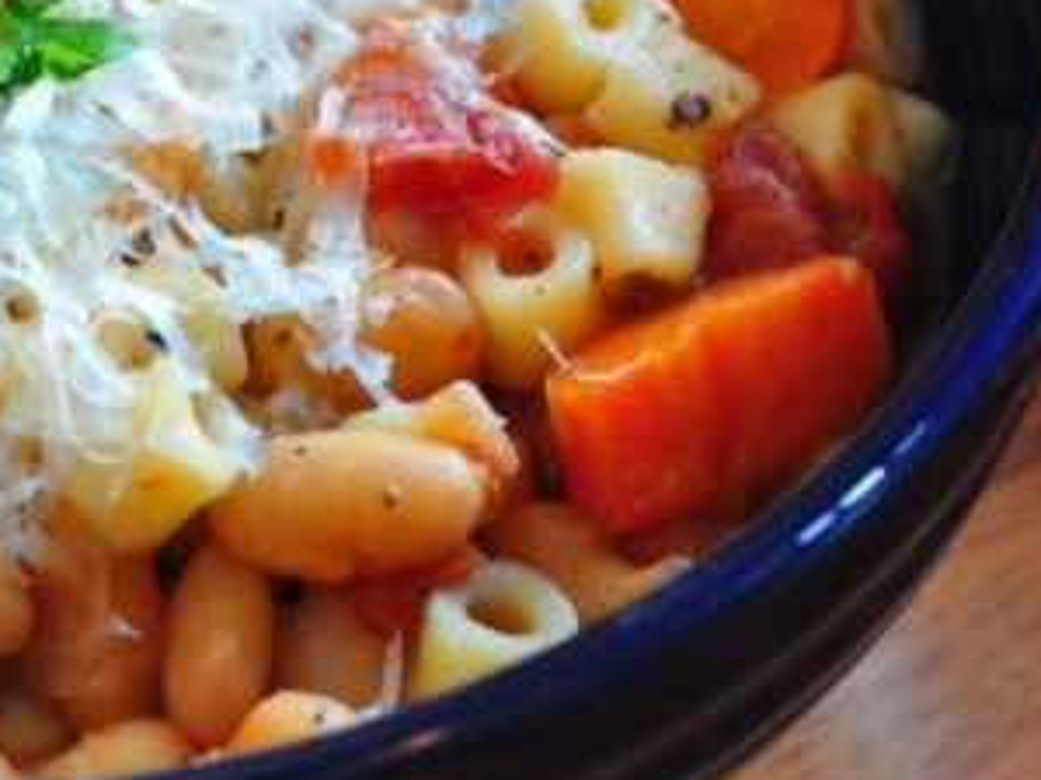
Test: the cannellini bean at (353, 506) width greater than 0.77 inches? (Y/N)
N
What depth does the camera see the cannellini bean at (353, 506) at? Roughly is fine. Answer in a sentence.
The cannellini bean at (353, 506) has a depth from the camera of 9 inches.
